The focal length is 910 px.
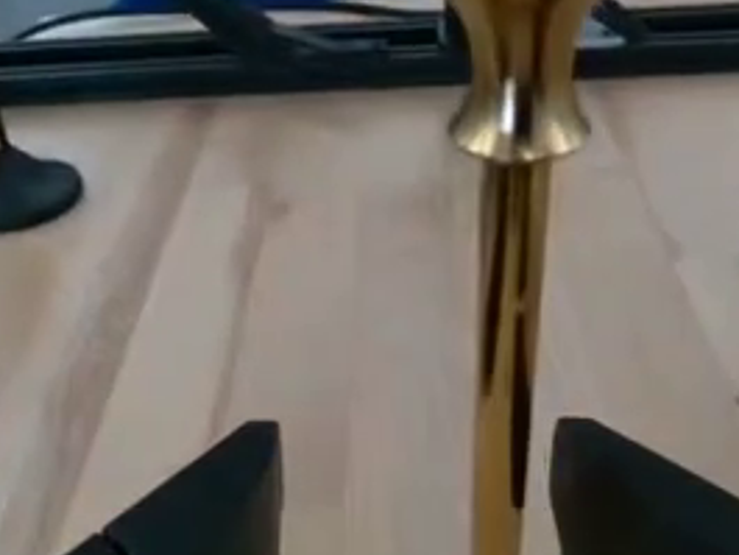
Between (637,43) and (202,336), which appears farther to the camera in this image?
(637,43)

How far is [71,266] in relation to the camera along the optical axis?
17.15 inches

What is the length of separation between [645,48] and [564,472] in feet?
1.741

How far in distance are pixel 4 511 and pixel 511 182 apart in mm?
280

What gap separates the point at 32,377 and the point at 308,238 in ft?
0.488

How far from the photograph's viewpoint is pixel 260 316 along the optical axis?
39.5 cm

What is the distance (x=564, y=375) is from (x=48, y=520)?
19.7 cm

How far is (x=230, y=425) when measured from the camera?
13.30 inches

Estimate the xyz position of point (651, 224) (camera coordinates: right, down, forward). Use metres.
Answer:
(0.134, -0.025, 0.440)

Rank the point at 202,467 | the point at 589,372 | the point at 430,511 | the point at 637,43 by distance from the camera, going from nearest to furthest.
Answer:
the point at 202,467 < the point at 430,511 < the point at 589,372 < the point at 637,43

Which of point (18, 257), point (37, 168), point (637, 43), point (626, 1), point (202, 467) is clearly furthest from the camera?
point (626, 1)

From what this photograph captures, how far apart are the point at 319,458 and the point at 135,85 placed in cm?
36.9

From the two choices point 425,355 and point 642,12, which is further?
point 642,12

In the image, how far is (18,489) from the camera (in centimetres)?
31.5

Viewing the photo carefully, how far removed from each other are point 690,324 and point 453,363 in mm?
100

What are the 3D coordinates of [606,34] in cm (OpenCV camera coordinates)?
(15.3, -15.7, 59.6)

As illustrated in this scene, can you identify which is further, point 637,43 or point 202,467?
point 637,43

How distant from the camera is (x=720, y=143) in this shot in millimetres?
507

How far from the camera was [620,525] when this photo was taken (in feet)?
0.283

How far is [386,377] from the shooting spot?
357 millimetres

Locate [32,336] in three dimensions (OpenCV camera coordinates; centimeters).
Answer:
(-14.9, 2.6, 39.1)

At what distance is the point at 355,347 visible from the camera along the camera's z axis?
373mm

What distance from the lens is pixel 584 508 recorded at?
3.75 inches
